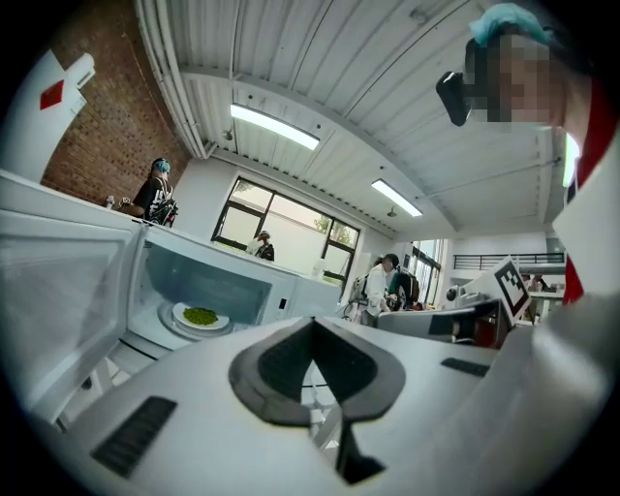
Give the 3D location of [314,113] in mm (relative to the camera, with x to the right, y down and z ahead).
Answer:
(40, -1479, 1293)

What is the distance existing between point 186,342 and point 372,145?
2206 millimetres

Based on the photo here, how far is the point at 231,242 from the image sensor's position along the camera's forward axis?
2922 millimetres

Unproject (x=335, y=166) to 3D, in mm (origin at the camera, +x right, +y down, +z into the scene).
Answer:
(440, -1430, 2377)

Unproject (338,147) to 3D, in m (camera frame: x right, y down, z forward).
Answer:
(0.420, -1.500, 1.945)

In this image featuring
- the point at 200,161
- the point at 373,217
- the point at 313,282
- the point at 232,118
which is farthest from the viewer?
the point at 373,217

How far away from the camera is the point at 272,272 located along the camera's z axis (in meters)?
0.27

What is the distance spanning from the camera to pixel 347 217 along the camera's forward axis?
375.4cm

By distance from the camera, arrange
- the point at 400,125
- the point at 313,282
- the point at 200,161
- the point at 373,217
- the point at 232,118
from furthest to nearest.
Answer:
1. the point at 373,217
2. the point at 200,161
3. the point at 232,118
4. the point at 400,125
5. the point at 313,282

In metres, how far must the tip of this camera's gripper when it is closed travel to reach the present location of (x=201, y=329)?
0.33

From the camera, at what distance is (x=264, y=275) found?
0.26m

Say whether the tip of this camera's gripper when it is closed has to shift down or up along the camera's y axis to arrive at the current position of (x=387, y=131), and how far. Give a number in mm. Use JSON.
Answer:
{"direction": "up", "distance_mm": 1462}

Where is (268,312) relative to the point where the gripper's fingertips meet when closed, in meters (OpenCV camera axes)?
(-0.091, 0.076, 0.160)

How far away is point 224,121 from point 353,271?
418.6cm

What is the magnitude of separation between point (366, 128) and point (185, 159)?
131.74 inches

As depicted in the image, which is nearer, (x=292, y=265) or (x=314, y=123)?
(x=314, y=123)

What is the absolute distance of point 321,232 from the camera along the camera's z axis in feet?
11.96

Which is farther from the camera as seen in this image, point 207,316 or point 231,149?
point 231,149

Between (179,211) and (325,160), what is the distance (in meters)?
2.99

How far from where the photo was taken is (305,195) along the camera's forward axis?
10.887 feet

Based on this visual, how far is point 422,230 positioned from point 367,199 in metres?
1.86

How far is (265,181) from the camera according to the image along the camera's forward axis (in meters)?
2.99

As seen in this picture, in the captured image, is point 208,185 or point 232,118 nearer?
point 232,118

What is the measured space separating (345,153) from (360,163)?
1.007 feet

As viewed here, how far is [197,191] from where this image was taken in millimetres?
2457

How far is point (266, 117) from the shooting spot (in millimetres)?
1294

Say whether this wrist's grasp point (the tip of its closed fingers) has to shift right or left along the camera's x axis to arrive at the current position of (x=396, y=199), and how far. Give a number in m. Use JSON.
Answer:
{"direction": "right", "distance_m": 1.363}
